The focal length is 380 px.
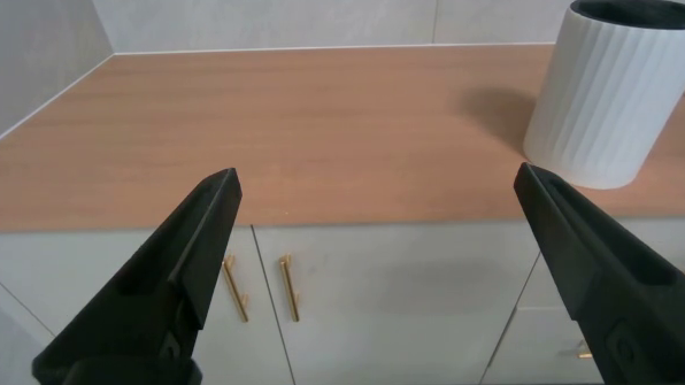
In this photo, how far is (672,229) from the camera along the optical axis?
1.604ft

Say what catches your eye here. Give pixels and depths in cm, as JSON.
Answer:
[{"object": "holder", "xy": [617, 87], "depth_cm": 39.0}]

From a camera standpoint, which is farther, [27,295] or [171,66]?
[171,66]

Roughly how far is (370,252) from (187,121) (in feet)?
1.217

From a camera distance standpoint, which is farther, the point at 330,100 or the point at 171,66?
the point at 171,66

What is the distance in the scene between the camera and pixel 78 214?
445 mm

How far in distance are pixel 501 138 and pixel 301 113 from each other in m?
0.322

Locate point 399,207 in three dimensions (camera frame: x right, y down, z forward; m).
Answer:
(0.067, 0.018, 0.439)

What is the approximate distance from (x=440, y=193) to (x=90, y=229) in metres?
0.417

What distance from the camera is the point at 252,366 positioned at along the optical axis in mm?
722

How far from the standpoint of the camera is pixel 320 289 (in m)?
0.549

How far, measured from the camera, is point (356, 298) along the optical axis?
1.871 feet

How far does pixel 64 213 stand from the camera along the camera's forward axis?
447 millimetres

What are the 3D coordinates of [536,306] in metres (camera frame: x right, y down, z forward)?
(0.319, 0.188, 0.603)

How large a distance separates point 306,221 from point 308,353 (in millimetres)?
375

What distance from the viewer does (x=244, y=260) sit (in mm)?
494

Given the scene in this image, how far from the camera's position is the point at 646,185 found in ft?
1.527
